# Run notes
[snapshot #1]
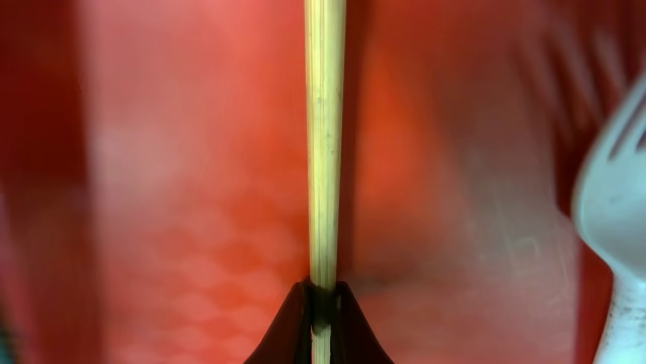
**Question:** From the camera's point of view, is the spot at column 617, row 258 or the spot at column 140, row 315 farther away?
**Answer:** spot at column 140, row 315

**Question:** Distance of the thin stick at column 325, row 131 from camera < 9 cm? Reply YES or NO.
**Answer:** YES.

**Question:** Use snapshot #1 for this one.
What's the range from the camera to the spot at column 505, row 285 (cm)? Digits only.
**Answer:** 9.8

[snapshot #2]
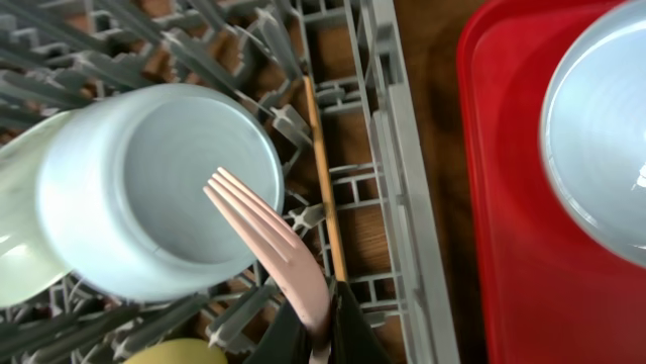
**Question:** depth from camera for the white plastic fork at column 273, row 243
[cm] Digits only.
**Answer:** 8.1

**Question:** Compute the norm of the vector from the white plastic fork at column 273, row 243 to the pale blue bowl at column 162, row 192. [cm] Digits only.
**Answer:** 7.7

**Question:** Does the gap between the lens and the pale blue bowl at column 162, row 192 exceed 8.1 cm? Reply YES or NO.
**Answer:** YES.

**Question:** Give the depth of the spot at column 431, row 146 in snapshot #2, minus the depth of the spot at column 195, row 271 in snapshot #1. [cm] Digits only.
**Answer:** 14.6

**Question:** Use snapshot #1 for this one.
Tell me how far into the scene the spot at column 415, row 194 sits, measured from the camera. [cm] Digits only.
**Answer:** 8.0

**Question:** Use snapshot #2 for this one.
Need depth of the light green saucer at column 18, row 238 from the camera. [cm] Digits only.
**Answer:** 14.5

